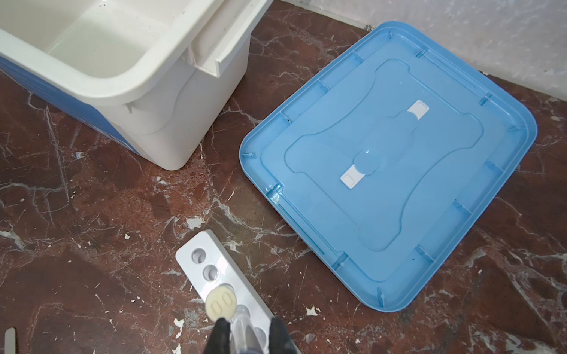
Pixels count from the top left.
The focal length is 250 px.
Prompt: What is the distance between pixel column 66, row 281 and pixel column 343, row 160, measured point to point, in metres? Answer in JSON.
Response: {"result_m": 0.344}

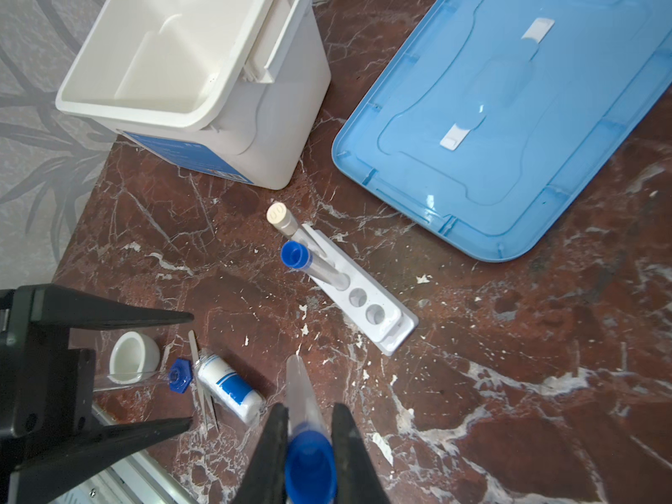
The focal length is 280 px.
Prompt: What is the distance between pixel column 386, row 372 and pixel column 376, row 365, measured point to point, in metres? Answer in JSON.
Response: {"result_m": 0.011}

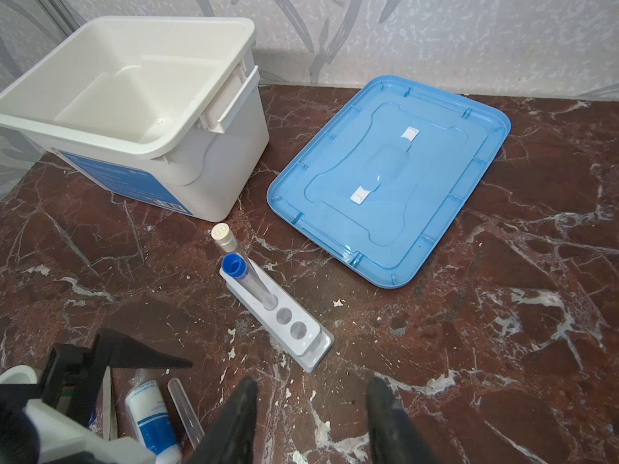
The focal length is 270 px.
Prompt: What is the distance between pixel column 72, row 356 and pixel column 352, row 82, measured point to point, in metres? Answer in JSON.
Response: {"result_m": 0.586}

